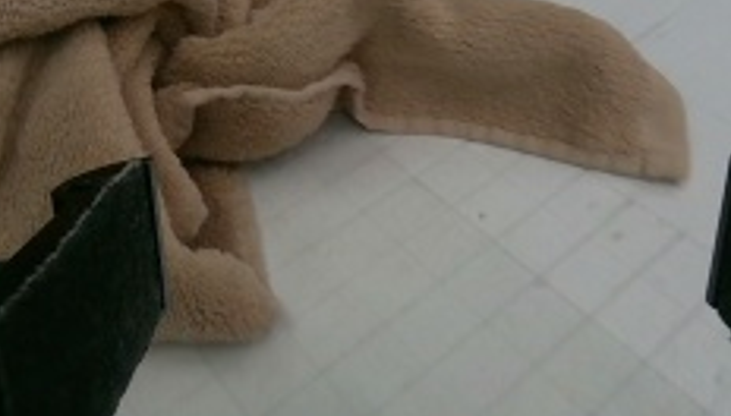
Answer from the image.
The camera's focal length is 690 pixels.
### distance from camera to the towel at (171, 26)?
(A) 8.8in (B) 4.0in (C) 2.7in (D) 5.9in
(A) 8.8in

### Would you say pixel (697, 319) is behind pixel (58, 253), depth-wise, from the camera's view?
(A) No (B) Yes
(B) Yes

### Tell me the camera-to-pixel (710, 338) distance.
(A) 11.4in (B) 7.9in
(B) 7.9in

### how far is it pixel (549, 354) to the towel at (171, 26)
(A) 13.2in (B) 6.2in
(B) 6.2in

